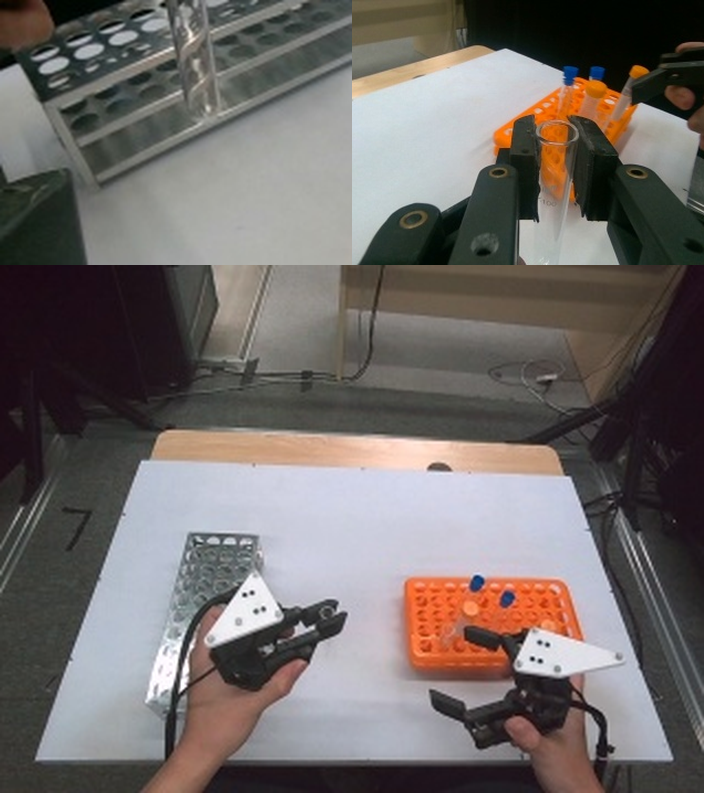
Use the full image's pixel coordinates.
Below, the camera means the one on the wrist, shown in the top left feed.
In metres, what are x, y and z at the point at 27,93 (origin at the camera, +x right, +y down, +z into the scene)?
(-0.125, -0.032, 0.493)

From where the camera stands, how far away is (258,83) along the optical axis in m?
0.38

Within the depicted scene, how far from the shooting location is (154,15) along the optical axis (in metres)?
0.38

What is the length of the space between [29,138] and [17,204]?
36.3 cm

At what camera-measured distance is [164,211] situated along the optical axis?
322 millimetres

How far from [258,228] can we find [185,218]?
0.154 feet

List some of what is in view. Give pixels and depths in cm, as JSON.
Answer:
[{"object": "metal rack", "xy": [265, 15], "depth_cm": 34.6}]

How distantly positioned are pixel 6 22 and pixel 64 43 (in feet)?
0.42

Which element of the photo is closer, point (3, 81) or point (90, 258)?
point (90, 258)

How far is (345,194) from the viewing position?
28.8cm

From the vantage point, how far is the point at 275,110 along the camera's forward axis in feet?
1.23

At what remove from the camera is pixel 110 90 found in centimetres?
36.9

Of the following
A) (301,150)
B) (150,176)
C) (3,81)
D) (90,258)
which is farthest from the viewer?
(3,81)

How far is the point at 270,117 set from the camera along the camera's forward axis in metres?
0.37

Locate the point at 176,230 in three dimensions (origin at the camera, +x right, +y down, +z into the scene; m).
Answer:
(0.001, 0.058, 0.306)

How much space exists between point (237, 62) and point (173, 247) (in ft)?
0.45

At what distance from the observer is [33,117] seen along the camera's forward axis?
0.46m
